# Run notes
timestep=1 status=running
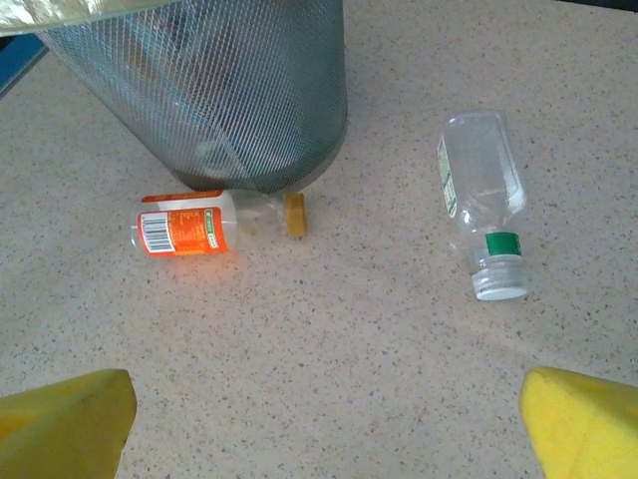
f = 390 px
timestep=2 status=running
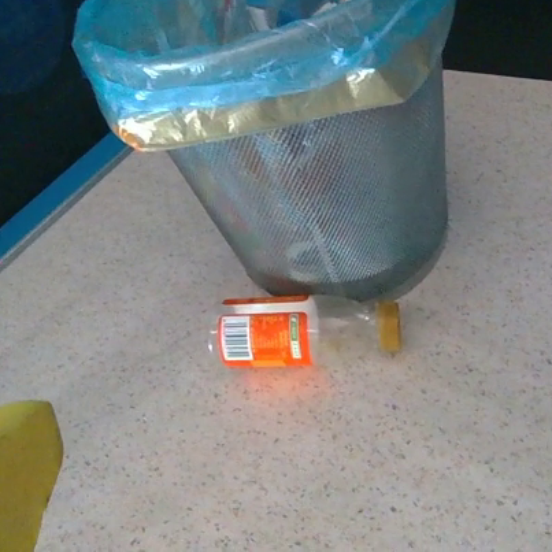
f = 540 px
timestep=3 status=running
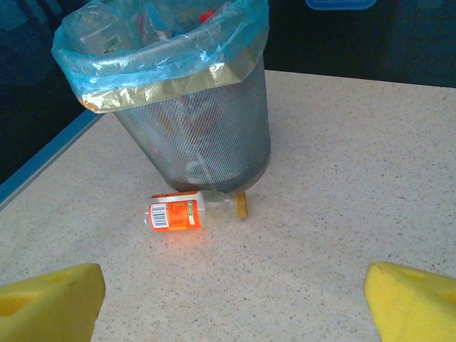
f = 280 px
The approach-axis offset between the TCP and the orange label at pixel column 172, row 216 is 277 mm.
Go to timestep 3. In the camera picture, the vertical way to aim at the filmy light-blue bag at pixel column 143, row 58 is up.
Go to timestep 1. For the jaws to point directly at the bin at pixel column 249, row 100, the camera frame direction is up.
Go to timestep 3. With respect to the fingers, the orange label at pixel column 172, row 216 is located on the left.
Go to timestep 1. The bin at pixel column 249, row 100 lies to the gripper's left.
